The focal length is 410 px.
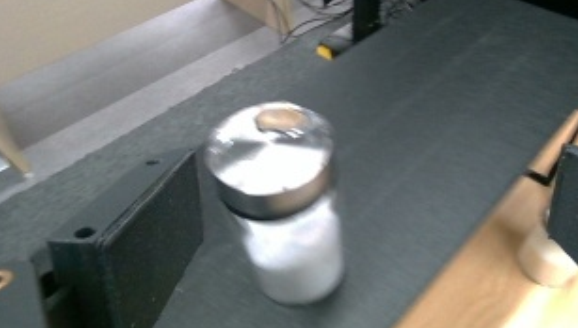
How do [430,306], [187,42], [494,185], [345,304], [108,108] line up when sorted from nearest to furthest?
1. [345,304]
2. [494,185]
3. [430,306]
4. [108,108]
5. [187,42]

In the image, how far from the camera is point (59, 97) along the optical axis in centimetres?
207.7

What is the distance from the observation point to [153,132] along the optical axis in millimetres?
1829

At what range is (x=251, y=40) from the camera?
221.9 cm

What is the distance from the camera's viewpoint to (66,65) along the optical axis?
226.5 cm

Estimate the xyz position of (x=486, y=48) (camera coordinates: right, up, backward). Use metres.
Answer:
(0.243, 0.142, -0.472)

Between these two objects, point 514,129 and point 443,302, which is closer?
point 514,129

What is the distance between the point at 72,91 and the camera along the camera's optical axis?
82.57 inches

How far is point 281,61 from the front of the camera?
2066 mm

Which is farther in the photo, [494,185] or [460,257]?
[460,257]

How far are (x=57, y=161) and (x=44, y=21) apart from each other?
1.859 ft

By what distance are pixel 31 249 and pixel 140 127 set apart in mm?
621

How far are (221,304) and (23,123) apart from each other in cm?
203.7

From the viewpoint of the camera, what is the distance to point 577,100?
396 mm

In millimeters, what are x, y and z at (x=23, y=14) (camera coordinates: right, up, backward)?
(-895, 511, -1451)

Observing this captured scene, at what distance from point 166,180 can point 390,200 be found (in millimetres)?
285

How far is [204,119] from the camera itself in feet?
6.053
